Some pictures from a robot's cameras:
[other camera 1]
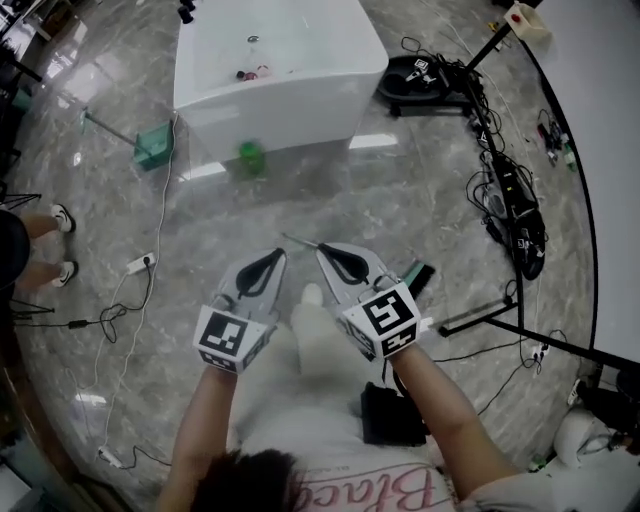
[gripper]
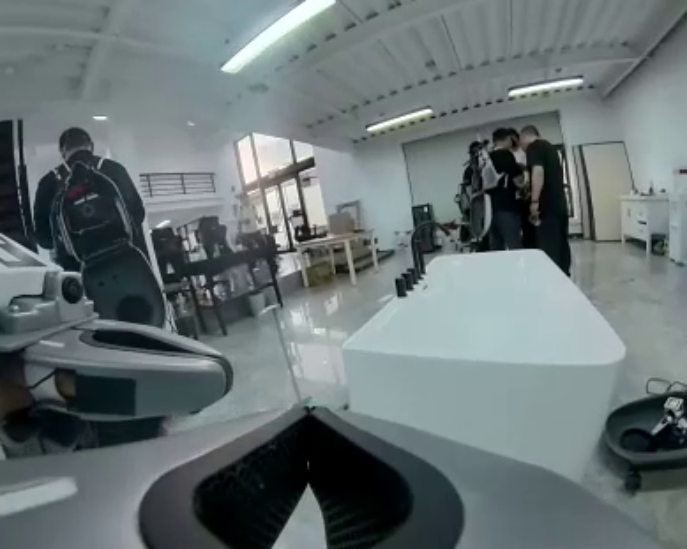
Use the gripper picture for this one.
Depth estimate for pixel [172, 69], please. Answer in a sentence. The estimated depth of pixel [172, 69] from the camera is 6.2 ft.
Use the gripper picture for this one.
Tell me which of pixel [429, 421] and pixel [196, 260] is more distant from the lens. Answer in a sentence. Of pixel [429, 421] and pixel [196, 260], the one farther from the camera is pixel [196, 260].
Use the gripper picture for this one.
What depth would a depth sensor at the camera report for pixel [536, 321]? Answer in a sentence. The estimated depth of pixel [536, 321] from the camera is 2.1 ft.
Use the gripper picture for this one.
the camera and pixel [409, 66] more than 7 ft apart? yes
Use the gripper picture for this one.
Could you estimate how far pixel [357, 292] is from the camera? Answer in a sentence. The z-distance from the camera to pixel [357, 292] is 10.8 ft.
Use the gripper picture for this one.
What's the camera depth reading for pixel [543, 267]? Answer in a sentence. The camera sees pixel [543, 267] at a depth of 3.8 ft.
